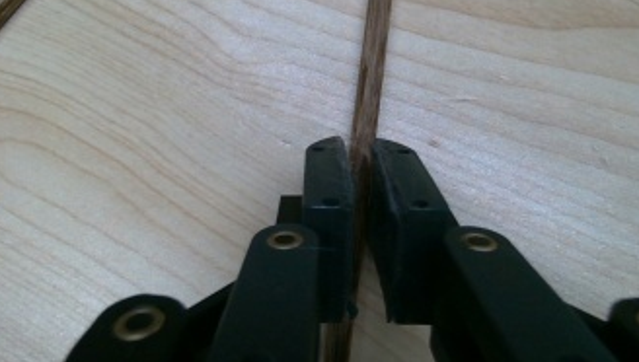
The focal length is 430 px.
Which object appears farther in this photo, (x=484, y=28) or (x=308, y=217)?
(x=484, y=28)

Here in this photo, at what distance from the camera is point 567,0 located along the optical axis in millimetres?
128

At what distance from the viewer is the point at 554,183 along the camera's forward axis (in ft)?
0.377

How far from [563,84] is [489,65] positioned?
22 mm

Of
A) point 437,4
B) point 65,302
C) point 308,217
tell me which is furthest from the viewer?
point 437,4

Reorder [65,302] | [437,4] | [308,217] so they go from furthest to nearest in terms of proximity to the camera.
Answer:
1. [437,4]
2. [65,302]
3. [308,217]

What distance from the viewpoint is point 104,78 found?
4.76 inches

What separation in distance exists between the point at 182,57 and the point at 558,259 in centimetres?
11.8

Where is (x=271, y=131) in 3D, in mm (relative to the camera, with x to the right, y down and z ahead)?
(-13, -14, 118)

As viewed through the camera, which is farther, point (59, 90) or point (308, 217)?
point (59, 90)

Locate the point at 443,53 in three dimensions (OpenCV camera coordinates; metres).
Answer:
(0.037, -0.038, 0.124)

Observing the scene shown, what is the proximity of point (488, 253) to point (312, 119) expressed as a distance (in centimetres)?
6.4

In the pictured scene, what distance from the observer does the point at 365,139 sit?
108 millimetres

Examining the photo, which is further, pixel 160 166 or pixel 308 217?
pixel 160 166

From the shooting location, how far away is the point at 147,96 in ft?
0.393

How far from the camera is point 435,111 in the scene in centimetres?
12.0

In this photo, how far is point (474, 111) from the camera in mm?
120

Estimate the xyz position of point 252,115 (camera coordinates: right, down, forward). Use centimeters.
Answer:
(-1.9, -1.8, 11.9)

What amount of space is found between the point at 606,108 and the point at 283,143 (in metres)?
0.094

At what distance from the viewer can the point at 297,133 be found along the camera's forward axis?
0.118 m

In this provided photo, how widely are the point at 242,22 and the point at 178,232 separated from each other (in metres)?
0.064

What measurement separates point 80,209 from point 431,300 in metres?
0.091

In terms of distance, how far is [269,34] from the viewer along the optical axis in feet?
0.410
